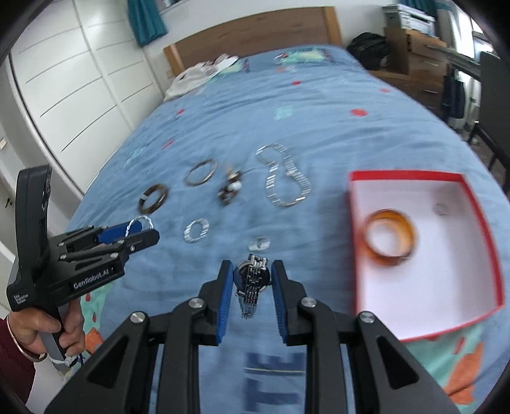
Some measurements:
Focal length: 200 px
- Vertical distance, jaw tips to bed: 8.4 cm
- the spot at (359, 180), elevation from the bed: 1.9 cm
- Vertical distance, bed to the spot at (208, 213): 0.0 cm
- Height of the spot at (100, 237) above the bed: 10.6 cm
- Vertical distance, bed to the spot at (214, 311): 12.8 cm
